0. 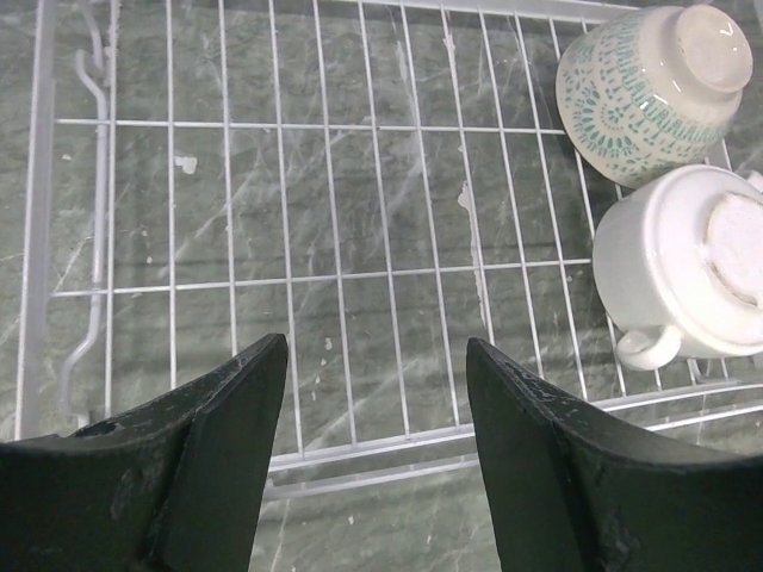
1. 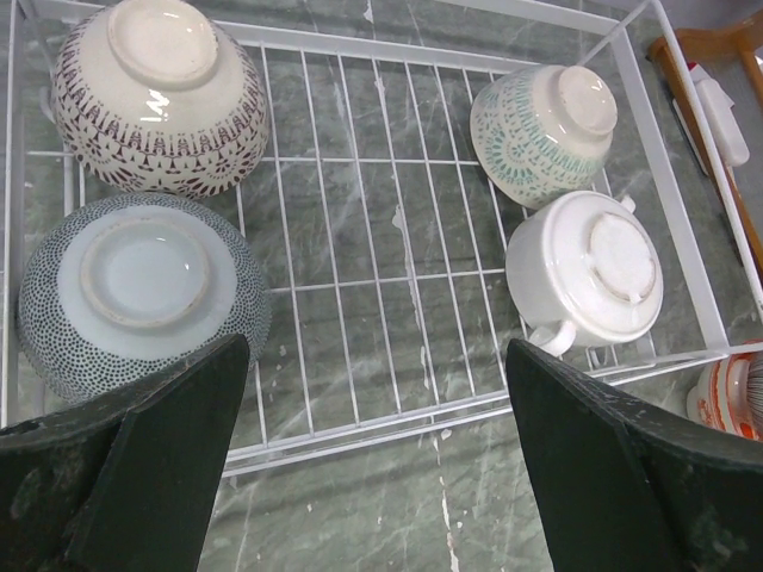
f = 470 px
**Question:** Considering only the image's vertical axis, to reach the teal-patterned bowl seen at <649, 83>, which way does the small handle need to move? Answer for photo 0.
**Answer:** up

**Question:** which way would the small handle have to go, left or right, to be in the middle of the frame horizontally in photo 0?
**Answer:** left

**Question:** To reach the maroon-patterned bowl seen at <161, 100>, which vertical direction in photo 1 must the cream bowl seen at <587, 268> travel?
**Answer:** up

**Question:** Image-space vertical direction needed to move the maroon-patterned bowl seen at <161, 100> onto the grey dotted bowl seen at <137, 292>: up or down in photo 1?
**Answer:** down

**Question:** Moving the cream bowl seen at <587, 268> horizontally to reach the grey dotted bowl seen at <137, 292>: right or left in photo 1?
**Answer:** left

